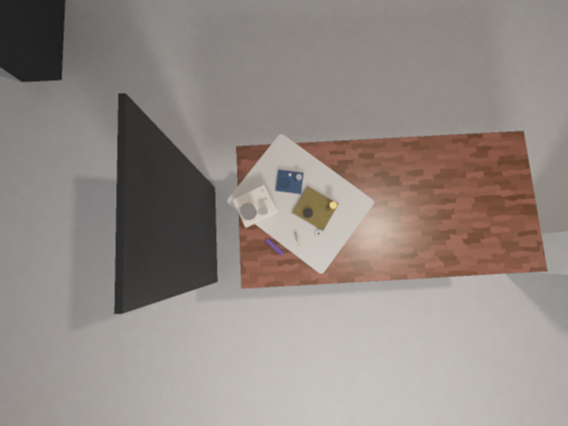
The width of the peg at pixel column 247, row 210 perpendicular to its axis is 5.3 cm.
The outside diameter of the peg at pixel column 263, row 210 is 2.8 cm.
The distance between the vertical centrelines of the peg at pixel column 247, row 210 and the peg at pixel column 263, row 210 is 5.3 cm.
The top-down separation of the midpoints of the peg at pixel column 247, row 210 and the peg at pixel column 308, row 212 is 21.1 cm.
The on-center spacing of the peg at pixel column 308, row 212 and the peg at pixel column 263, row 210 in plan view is 15.9 cm.
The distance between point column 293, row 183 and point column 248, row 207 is 20.4 cm.
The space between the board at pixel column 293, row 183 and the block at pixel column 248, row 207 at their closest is 2.9 cm.
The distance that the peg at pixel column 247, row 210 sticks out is 5.6 cm.
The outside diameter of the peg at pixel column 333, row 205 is 2.5 cm.
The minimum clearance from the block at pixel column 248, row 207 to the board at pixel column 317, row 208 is 5.4 cm.
